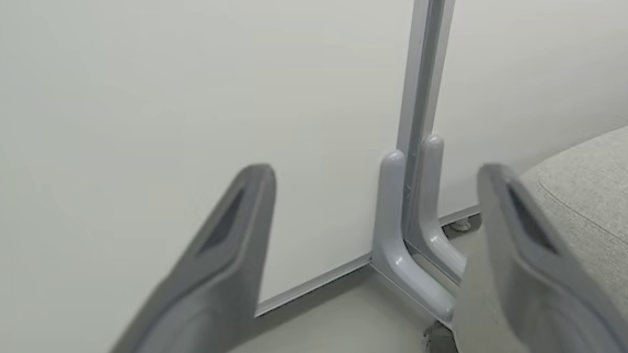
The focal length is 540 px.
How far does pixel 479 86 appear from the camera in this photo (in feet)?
2.505

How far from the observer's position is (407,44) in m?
0.641

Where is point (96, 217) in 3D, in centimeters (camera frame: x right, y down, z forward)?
(-19.7, 3.7, 52.9)

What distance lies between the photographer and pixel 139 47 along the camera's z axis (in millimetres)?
476

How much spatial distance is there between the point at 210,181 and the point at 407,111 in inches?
10.67

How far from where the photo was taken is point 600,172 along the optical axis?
47.0 cm

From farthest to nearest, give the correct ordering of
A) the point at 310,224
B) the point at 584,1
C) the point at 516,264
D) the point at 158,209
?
1. the point at 584,1
2. the point at 310,224
3. the point at 158,209
4. the point at 516,264

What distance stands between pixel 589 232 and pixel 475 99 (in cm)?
38.4

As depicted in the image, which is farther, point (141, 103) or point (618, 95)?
point (618, 95)

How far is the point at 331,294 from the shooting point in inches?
32.81

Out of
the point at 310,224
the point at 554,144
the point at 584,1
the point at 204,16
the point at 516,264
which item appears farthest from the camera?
the point at 554,144

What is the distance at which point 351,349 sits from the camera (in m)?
0.743

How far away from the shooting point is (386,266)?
782mm

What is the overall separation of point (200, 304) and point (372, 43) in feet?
1.855

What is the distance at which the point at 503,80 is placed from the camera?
2.598 ft

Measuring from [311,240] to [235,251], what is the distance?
627 millimetres

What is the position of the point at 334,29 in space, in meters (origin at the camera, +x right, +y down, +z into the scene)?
(0.022, -0.160, 0.575)

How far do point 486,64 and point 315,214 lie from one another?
0.330 metres

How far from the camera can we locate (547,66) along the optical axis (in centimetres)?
83.9

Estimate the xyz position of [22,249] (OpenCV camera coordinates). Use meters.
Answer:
(-0.250, 0.062, 0.506)

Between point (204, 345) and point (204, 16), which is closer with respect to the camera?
point (204, 345)

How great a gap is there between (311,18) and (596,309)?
52.5cm

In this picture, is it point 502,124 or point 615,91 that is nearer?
point 502,124
